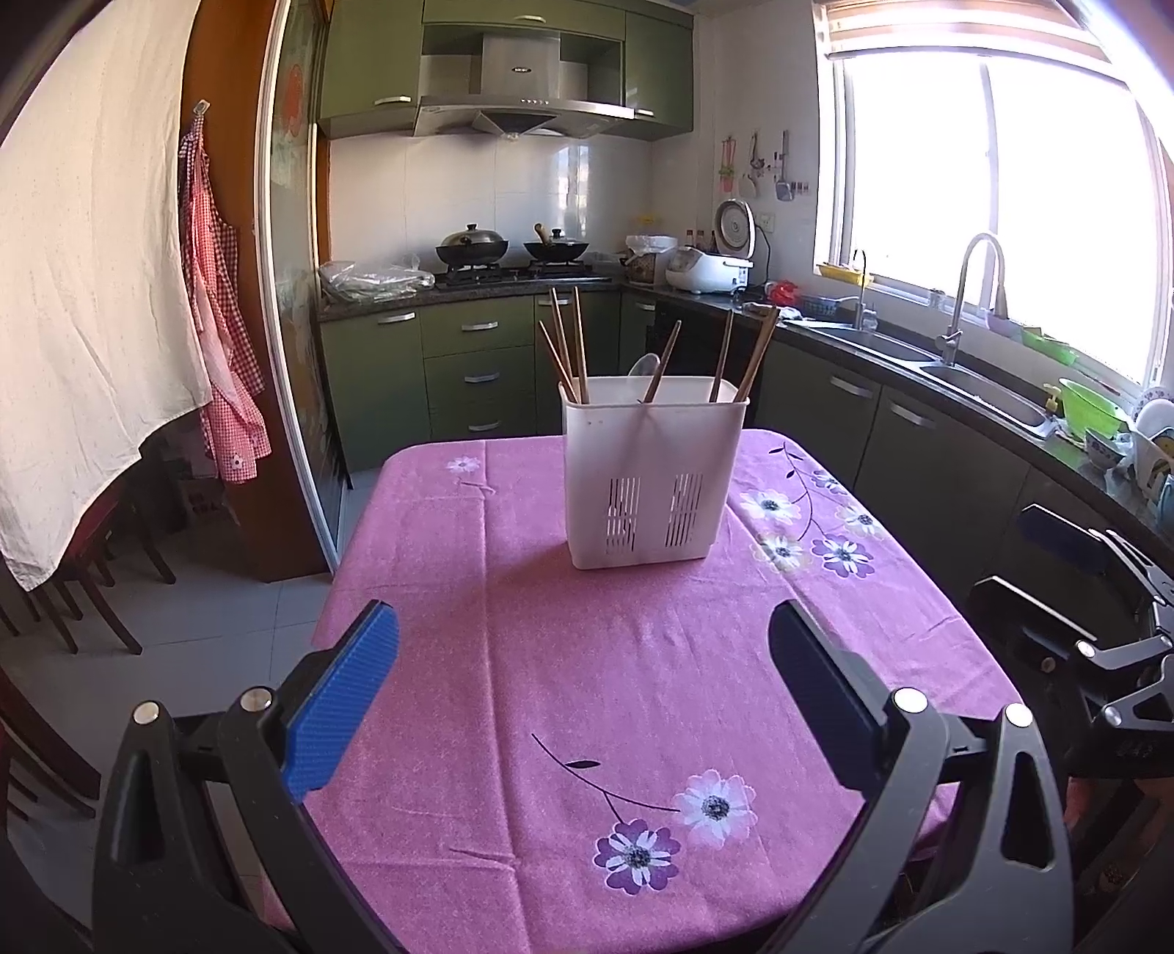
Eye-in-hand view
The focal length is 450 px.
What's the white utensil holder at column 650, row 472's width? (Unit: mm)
137 millimetres.

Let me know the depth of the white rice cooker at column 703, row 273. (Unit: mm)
1523 millimetres.

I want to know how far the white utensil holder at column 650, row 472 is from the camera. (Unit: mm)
349 millimetres.

